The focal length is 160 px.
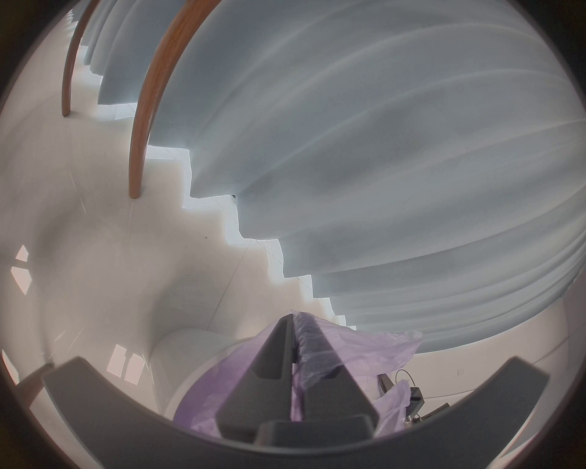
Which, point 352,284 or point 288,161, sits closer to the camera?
point 288,161

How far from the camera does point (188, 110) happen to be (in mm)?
244

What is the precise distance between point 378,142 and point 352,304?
0.66 meters

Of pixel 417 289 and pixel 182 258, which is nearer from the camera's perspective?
pixel 182 258

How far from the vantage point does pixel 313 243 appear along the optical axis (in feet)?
1.55

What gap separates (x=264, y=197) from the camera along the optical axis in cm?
37.5

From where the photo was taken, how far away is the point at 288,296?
1.874 feet

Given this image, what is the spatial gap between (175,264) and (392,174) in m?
0.46

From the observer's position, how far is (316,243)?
467 millimetres

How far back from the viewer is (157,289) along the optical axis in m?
0.26

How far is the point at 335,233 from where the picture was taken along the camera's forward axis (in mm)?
430

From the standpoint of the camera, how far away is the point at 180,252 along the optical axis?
31.9 cm

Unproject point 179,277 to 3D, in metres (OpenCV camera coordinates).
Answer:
(-0.254, 0.095, 0.303)

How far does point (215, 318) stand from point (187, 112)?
0.48 m

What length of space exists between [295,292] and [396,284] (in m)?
0.37

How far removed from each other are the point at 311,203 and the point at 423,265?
418mm

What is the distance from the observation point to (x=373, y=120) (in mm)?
221

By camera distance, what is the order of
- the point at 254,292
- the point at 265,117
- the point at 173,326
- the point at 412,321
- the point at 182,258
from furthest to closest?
the point at 412,321 > the point at 254,292 > the point at 182,258 > the point at 173,326 > the point at 265,117

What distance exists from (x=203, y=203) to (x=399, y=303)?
0.81 metres

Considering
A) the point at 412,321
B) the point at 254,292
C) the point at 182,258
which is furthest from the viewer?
the point at 412,321

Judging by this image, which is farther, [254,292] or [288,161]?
[254,292]

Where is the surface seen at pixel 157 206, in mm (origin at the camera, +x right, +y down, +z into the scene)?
(-314, -66, 296)

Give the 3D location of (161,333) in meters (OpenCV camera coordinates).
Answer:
(-0.268, 0.202, 0.230)
